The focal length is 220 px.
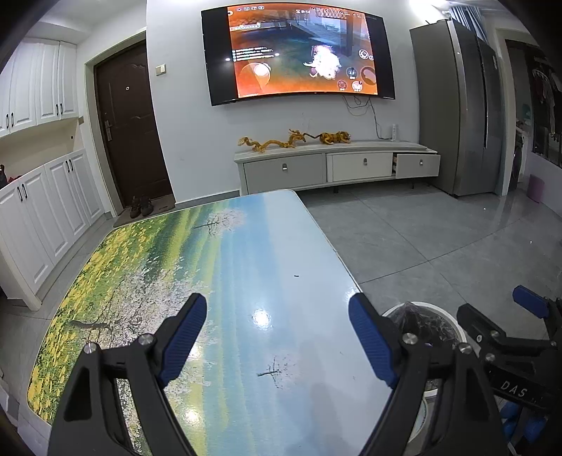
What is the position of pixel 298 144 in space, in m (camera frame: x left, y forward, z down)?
(-0.150, 1.524, -0.696)

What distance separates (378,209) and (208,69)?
1.58 metres

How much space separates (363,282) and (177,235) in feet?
2.46

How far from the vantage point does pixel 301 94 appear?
4.434 feet

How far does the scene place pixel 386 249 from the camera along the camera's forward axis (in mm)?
1021

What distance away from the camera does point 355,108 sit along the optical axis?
1.50 meters

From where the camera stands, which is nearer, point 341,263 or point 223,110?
point 341,263

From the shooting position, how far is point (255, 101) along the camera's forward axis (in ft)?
4.52

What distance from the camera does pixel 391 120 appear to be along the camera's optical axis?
158.8 centimetres

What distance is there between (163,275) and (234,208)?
25.2 cm

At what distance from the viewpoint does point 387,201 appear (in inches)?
58.83

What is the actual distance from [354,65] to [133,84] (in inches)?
86.66

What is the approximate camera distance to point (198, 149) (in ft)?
4.95

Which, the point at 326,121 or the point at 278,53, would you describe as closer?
the point at 278,53

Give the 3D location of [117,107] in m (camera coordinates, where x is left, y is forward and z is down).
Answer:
(1.793, 1.571, -1.439)

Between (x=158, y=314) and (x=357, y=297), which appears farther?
(x=158, y=314)

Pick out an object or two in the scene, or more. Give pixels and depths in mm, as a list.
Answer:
- landscape-printed table (218, 267): 335 mm

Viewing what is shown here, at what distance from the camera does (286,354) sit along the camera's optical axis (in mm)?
199
